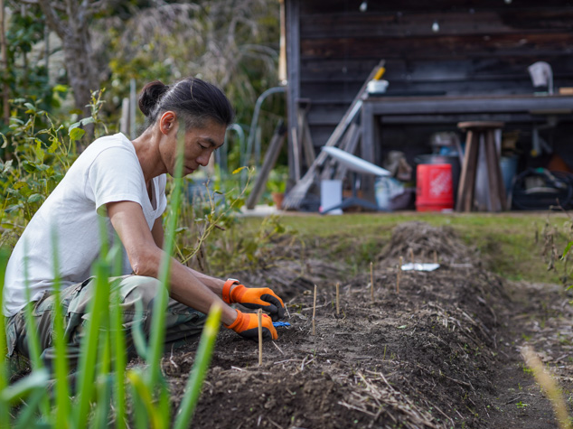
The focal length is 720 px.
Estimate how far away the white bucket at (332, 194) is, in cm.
725.8
